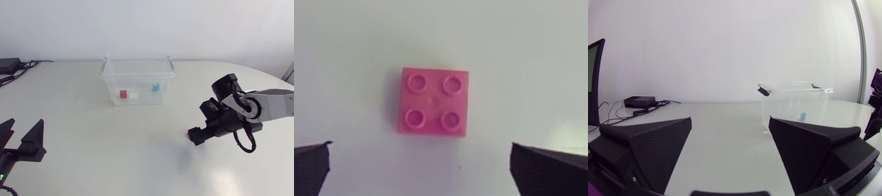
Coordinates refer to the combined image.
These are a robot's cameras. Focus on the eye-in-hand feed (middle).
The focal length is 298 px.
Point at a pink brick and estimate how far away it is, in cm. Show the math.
Position in the image: (435, 101)
Edges: (398, 99), (467, 104)
Apparent size = sqrt((467 - 398)^2 + (104 - 99)^2) = 69 px
Actual size: about 3.2 cm
Distance from the camera = focal length * actual size / apparent size = 298 * 3.2 / 69 = 13.8 cm
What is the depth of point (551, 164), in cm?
7.8
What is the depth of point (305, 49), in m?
0.165
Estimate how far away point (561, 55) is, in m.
0.161
